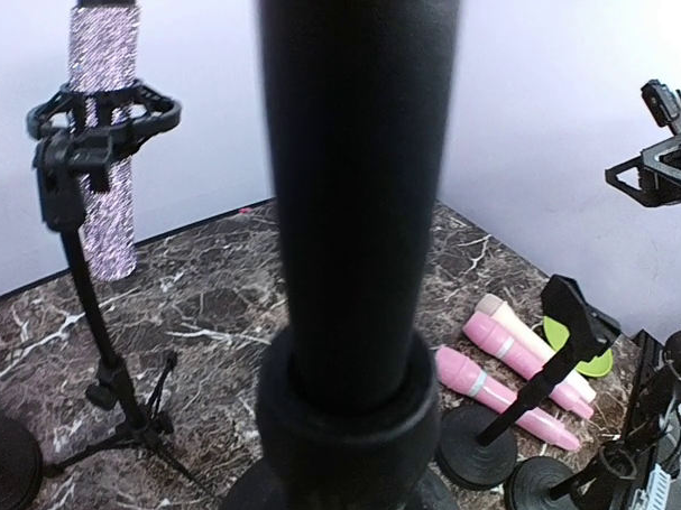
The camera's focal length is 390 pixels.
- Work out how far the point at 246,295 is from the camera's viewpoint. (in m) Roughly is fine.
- about 0.50 metres
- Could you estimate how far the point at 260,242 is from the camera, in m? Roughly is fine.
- about 0.59 metres
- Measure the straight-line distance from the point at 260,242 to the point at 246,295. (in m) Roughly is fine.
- about 0.12 metres
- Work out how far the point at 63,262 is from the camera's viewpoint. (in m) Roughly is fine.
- about 0.46 metres
